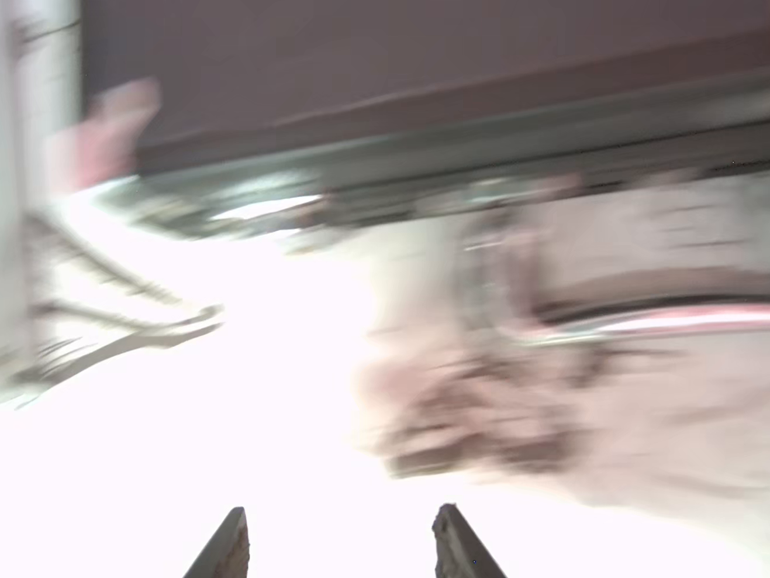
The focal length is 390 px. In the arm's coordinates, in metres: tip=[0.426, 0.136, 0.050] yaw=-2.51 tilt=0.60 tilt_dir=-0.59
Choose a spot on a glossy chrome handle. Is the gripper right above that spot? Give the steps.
Glossy chrome handle: at (497, 316)
Going straight down, the gripper lands at: (369, 478)
Gap right in the picture ≈ 0.042 m
Gap up in the picture ≈ 0.051 m
Picture right, in the arm's axes = (cos(yaw), sin(yaw)) = (cos(-2.51), sin(-2.51)) = (-0.807, -0.590)
Picture up, in the arm's axes = (-sin(yaw), cos(yaw)) = (0.590, -0.807)
Move = gap right · picture right + gap up · picture up = 0.042 · (-0.807, -0.590) + 0.051 · (0.590, -0.807) = (-0.004, -0.066) m
Target = tip + move = (0.426, 0.136) + (-0.004, -0.066) = (0.422, 0.070) m
Length of the move = √((-0.004)² + (-0.066)²) = 0.066 m
Lined up (within 0.02 m)? 0.066 ≥ 0.02, so no
